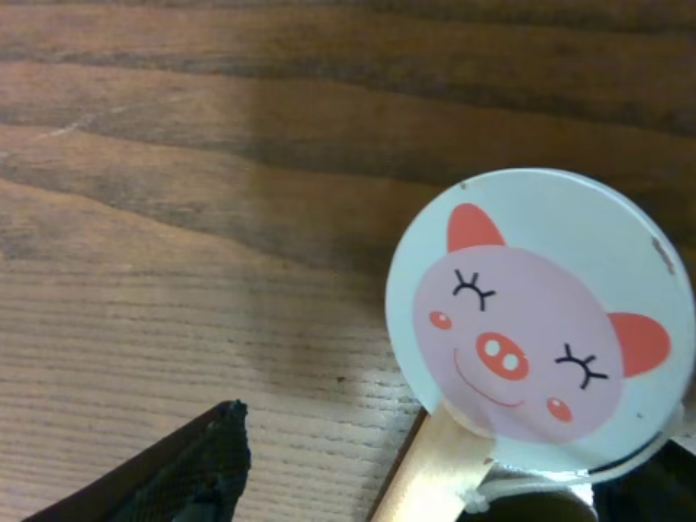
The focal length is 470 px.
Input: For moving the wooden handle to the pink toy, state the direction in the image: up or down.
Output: up
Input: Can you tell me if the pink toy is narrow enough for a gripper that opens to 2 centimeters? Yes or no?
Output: no
